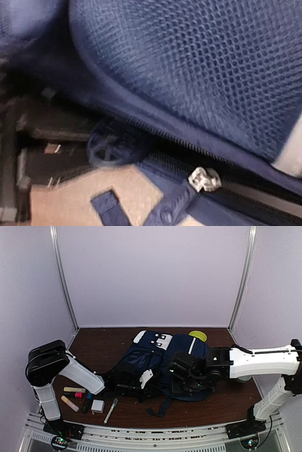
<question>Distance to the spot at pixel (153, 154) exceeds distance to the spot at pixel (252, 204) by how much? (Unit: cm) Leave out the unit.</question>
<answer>2.4</answer>
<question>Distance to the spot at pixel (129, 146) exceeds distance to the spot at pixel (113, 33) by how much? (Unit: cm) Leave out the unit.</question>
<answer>4.6</answer>
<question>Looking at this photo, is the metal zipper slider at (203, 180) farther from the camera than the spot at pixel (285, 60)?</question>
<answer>yes</answer>
